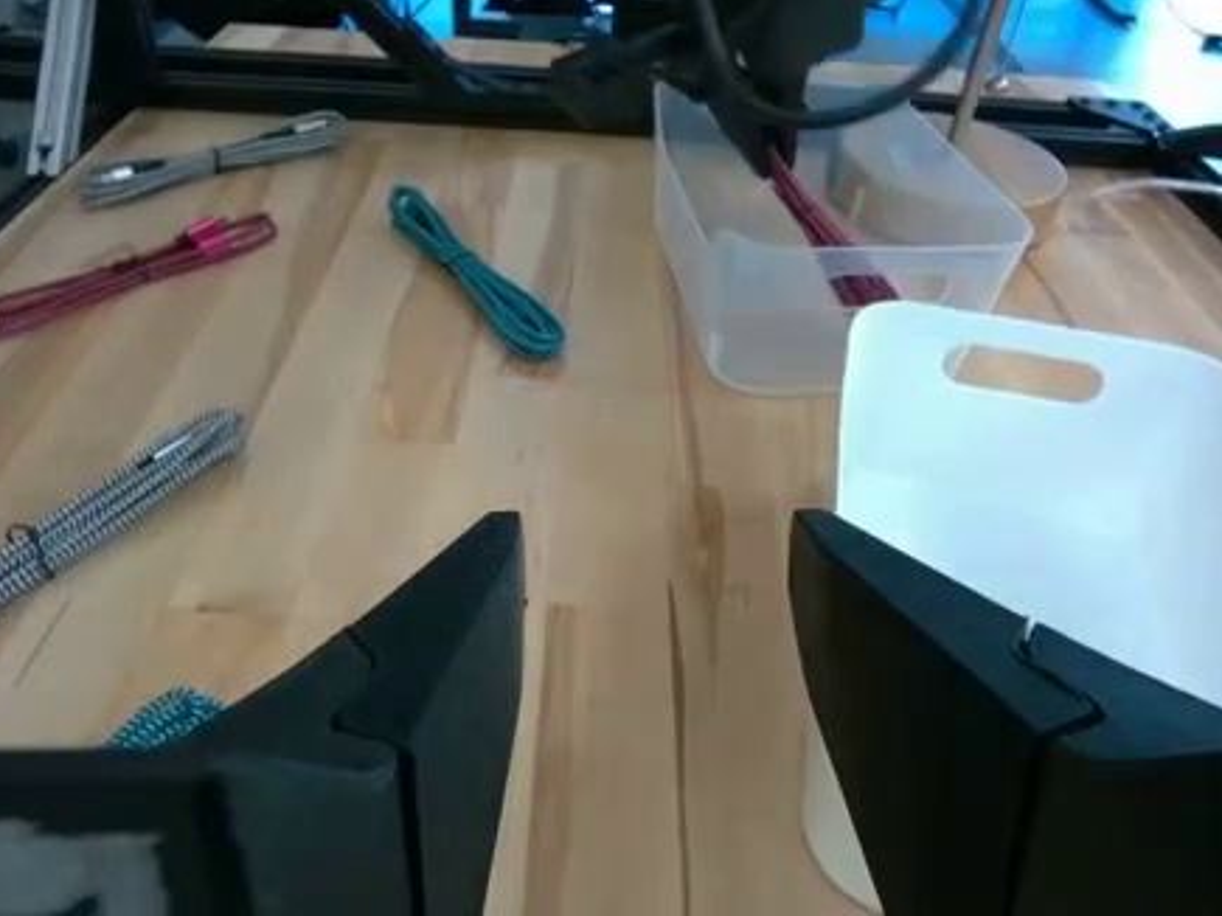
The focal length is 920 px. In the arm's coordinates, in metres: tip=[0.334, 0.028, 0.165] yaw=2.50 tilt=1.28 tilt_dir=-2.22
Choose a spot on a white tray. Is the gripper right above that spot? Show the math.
White tray: pixel (1105, 538)
Going straight down, the gripper lands: below the image
Offset right in the image ≈ 0.193 m
Offset up in the image ≈ 0.178 m
Image right, in the arm's axes = (cos(yaw), sin(yaw)) = (cos(2.50), sin(2.50)) = (-0.801, 0.598)
Image up, in the arm's axes = (-sin(yaw), cos(yaw)) = (-0.598, -0.801)
Move = offset right * image right + offset up * image up = 0.193 * (-0.801, 0.598) + 0.178 * (-0.598, -0.801) = (-0.261, -0.027) m
New position = tip + move = (0.334, 0.028) + (-0.261, -0.027) = (0.073, 0.001) m
Distance to move = sqrt((-0.261)^2 + (-0.027)^2) = 0.262 m
Lined up (within 0.02 m)? 0.262 >= 0.02, so no
